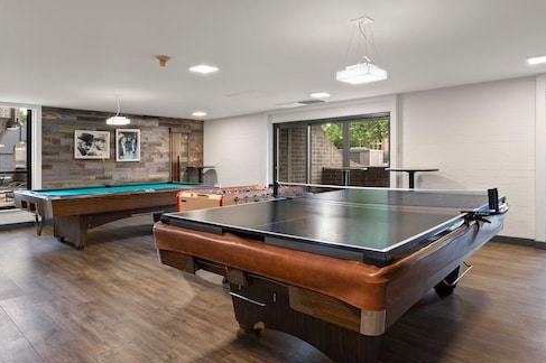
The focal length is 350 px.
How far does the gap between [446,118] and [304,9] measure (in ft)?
13.1

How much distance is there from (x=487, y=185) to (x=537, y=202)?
2.01 ft

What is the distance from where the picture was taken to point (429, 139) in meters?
5.88

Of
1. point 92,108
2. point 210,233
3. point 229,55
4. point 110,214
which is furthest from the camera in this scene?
point 92,108

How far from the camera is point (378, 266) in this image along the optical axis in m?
1.20

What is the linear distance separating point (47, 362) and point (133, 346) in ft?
1.63

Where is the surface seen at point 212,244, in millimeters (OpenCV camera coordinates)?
(-282, 289, 1619)

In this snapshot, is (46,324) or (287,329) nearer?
(287,329)

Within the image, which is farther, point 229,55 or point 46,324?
point 229,55

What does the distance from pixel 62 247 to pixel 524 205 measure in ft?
21.4

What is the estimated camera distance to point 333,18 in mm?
2752

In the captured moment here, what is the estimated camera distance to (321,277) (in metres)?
1.27

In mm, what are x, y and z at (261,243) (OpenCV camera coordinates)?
(-52, 263, 1512)

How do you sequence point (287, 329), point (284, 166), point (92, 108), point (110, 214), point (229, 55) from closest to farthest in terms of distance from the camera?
point (287, 329)
point (229, 55)
point (110, 214)
point (92, 108)
point (284, 166)

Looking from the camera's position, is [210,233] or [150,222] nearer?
[210,233]

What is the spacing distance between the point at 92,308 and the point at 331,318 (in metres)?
2.38

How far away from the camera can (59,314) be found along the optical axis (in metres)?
2.74

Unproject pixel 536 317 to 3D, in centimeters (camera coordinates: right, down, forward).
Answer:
(197, 102, 284)

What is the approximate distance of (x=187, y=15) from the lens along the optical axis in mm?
2621

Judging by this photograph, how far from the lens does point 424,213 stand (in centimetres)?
228

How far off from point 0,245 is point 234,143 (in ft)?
17.4

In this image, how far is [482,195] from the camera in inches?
133

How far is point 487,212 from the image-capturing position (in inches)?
84.8
